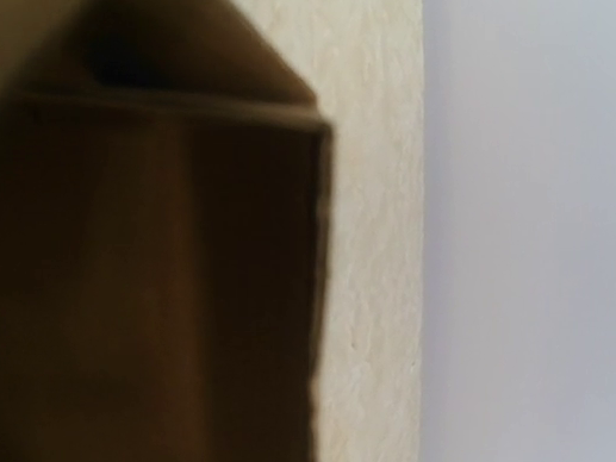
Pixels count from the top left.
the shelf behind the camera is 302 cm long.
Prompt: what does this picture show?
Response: it's a blurry close-up of an open brown cardboard box beside a cream textured surface, with a plain pale grey area on the right.

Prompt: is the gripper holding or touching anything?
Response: no gripper can be clearly seen here, so i can't tell that it's holding anything.

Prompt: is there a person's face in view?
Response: no, there isn't.

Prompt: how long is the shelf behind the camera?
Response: 302 cm

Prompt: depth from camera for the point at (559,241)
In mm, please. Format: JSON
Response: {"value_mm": 458}

